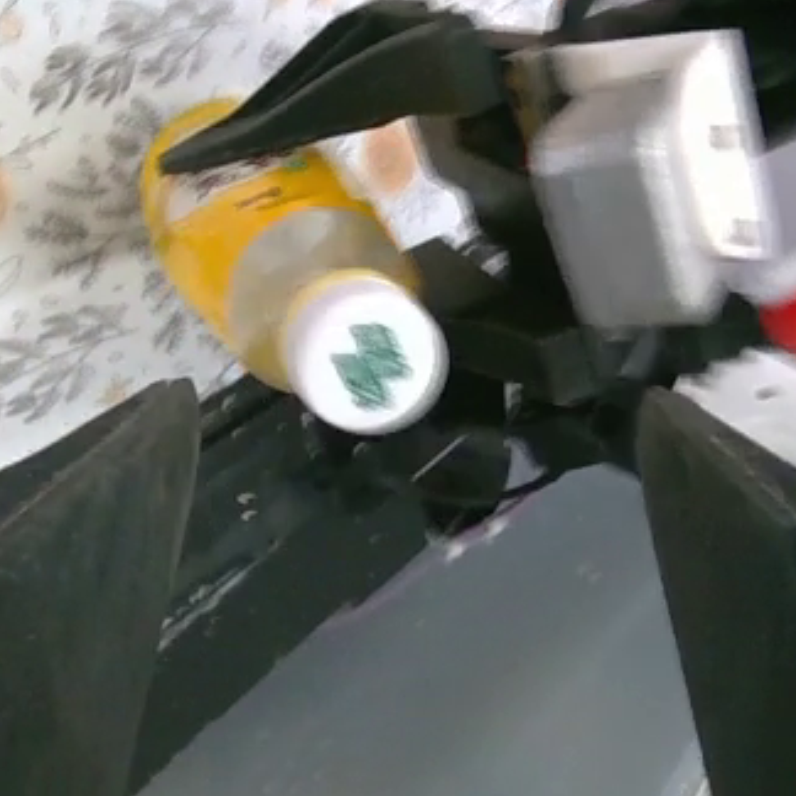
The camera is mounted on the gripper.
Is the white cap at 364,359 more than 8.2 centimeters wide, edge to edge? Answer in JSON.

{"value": false}

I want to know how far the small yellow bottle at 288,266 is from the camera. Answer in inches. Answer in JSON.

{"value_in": 8.4}

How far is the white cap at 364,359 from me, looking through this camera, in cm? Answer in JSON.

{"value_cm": 18.9}

